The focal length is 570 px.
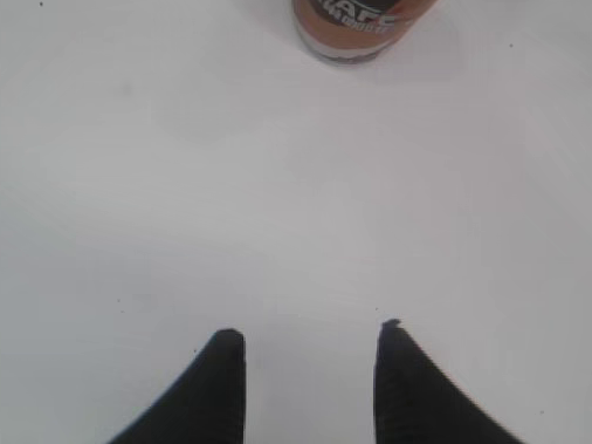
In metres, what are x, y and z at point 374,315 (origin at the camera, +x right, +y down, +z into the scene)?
(0.038, 0.046, 0.280)

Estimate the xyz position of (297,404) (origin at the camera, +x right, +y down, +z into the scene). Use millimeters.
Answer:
(1, 86, 273)

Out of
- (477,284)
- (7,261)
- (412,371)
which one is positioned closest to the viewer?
(412,371)

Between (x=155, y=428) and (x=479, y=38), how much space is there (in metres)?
0.27

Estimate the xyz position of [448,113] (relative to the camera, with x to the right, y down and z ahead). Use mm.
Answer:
(77, -55, 289)

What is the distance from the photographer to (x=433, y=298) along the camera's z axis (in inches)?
11.22

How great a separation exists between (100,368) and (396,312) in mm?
140

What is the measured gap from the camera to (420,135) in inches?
11.26

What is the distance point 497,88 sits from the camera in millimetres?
293

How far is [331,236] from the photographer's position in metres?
0.28

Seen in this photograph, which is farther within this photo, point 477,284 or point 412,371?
point 477,284

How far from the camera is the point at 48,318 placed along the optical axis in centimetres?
25.6

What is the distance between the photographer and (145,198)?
10.38 inches

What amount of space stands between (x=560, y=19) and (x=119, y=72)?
224 mm

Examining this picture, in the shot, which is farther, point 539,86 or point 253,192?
point 539,86

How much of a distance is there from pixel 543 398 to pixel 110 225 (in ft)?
0.75

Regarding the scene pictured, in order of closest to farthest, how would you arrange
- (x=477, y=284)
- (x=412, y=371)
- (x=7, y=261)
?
(x=412, y=371) < (x=7, y=261) < (x=477, y=284)

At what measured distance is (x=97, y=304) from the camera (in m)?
0.26

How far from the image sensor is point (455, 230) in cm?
28.8

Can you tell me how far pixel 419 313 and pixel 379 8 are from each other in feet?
0.48

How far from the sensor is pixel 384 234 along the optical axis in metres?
0.28

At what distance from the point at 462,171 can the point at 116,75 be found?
0.17m

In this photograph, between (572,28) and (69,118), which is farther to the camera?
(572,28)
